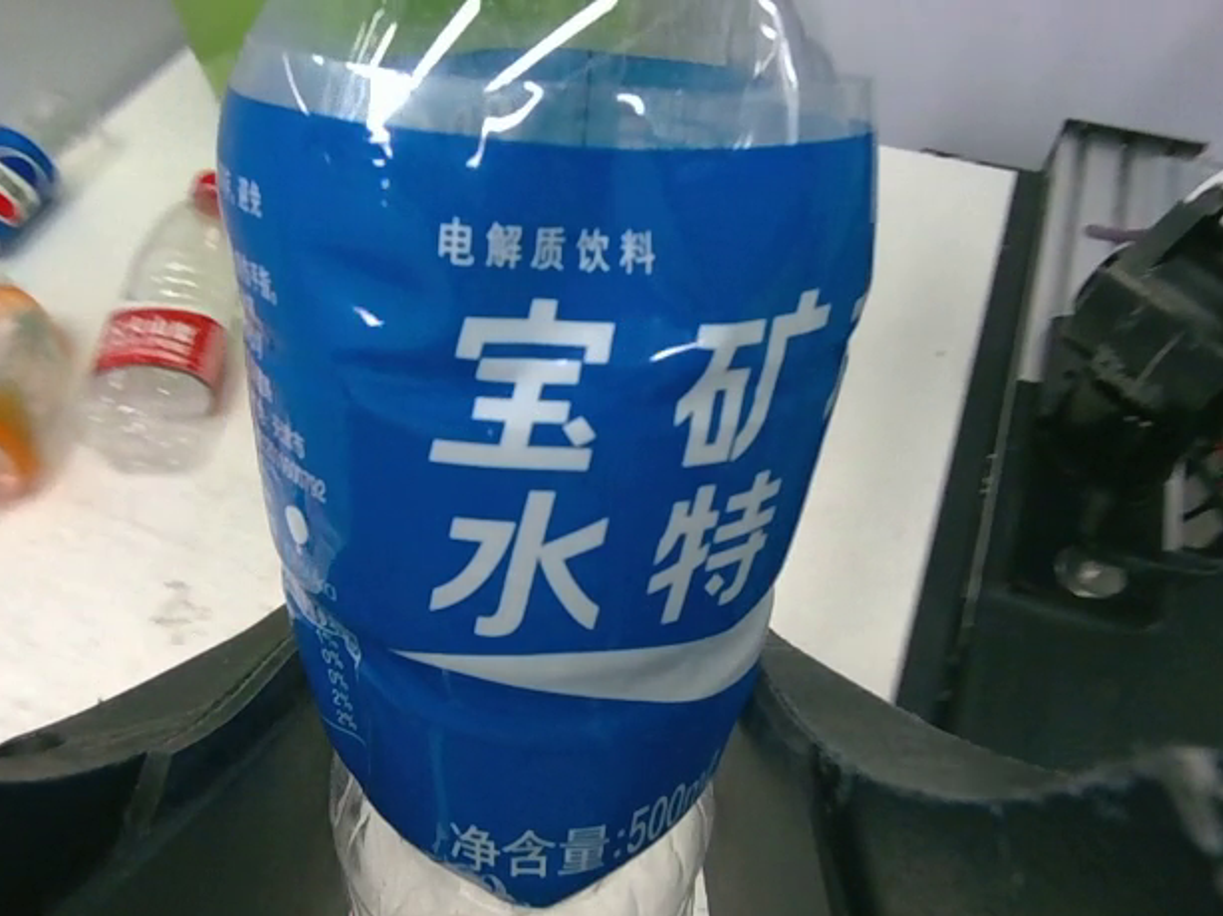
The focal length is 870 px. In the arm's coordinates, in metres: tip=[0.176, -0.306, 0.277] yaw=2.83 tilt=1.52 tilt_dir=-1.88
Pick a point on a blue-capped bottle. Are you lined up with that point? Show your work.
Blue-capped bottle: pixel (546, 184)
Going straight down, the gripper lands at: (580, 898)
Error right in the image ≈ 0.010 m, ignoring height (the point only appears left of the landing spot because of the viewpoint)
Error up in the image ≈ -0.024 m, ignoring height (the point only appears above the landing spot because of the viewpoint)
Image right, in the arm's axes = (cos(yaw), sin(yaw)) = (cos(2.83), sin(2.83)) = (-0.952, 0.307)
Image up, in the arm's axes = (-sin(yaw), cos(yaw)) = (-0.307, -0.952)
Move = error right × image right + error up × image up = 0.010 × (-0.952, 0.307) + (-0.024) × (-0.307, -0.952) = (-0.002, 0.026) m
Goal = tip + move = (0.176, -0.306) + (-0.002, 0.026) = (0.174, -0.280) m
Distance to move = √((-0.002)² + 0.026²) = 0.026 m
Lined up (within 0.02 m)? 0.026 ≥ 0.02, so no
